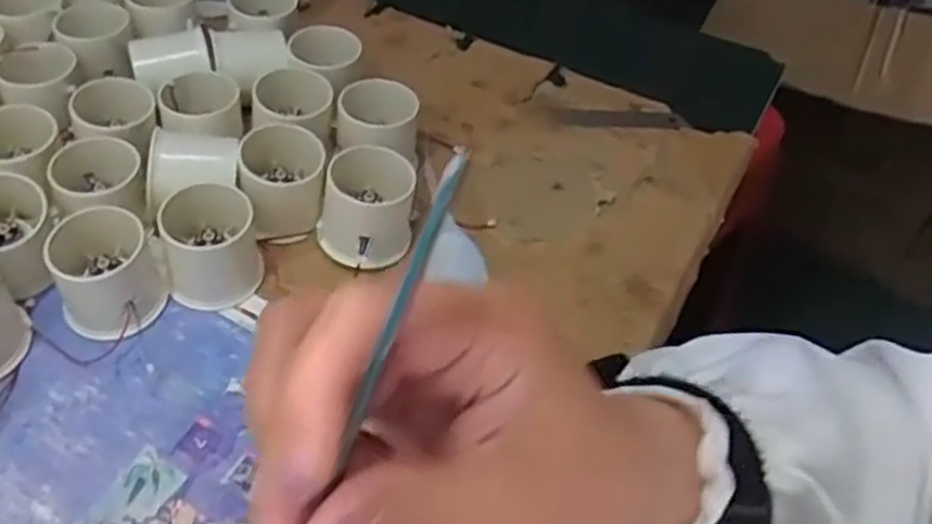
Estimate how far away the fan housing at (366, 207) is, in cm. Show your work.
Edge pixels: (366, 145), (366, 270)
Actual span ~ 7.4 cm
Apparent span = 270 - 145 = 125 px
Focal length ~ 810 px
Depth = focal length * actual span / apparent span = 810 * 7.4 / 125 = 48.0 cm
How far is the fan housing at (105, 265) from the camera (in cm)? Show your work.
Edge pixels: (83, 208), (128, 334)
Actual span ~ 7.3 cm
Apparent span = sqrt((128 - 83)**2 + (334 - 208)**2) = 134 px
Depth = focal length * actual span / apparent span = 810 * 7.3 / 134 = 44.1 cm
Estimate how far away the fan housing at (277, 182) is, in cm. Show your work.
Edge pixels: (283, 123), (283, 242)
Actual span ~ 7.2 cm
Apparent span = 242 - 123 = 119 px
Depth = focal length * actual span / apparent span = 810 * 7.2 / 119 = 49.0 cm
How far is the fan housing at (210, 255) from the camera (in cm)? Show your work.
Edge pixels: (210, 183), (210, 311)
Actual span ~ 7.2 cm
Apparent span = 311 - 183 = 128 px
Depth = focal length * actual span / apparent span = 810 * 7.2 / 128 = 45.6 cm
